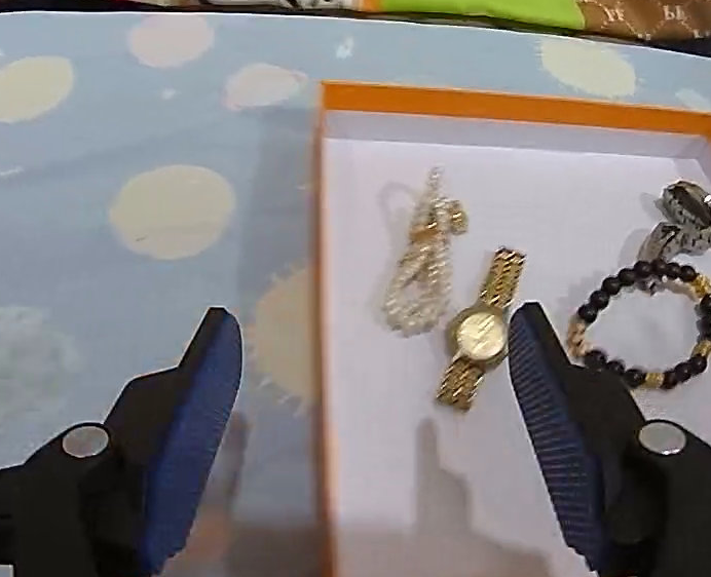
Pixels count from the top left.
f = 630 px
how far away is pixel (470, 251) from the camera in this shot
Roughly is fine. 25 centimeters
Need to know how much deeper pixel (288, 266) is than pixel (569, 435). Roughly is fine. 15 centimeters
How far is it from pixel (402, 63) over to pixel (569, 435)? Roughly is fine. 27 centimeters
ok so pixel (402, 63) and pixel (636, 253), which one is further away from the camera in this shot Pixel (402, 63)
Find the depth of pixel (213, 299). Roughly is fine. 22 centimeters
